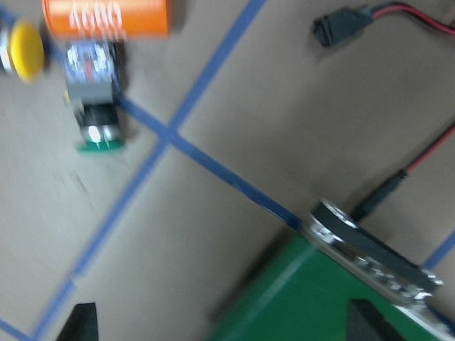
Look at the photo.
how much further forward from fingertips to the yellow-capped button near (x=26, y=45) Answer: 143 mm along the approach axis.
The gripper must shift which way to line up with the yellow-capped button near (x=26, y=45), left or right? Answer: Left, no doubt.
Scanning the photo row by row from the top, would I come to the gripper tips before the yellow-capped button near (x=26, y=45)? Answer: No.
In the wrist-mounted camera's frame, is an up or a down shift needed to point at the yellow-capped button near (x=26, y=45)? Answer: That's a move up.
